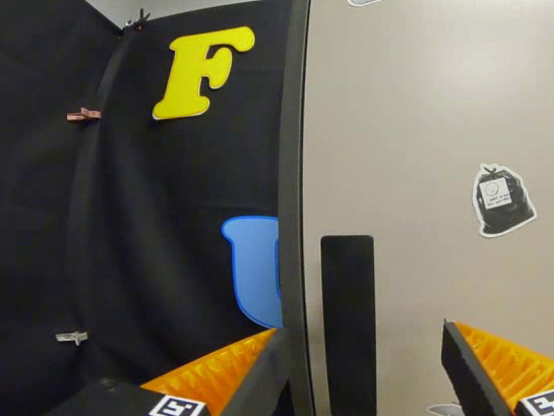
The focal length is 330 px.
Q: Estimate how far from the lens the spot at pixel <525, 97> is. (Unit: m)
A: 0.164 m
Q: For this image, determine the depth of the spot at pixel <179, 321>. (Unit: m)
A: 0.703 m
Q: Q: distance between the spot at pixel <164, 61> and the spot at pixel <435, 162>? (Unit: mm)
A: 922 mm
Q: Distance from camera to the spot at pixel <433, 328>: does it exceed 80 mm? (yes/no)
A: yes
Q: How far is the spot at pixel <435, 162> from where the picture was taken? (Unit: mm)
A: 188 mm
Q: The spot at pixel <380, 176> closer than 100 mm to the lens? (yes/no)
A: no
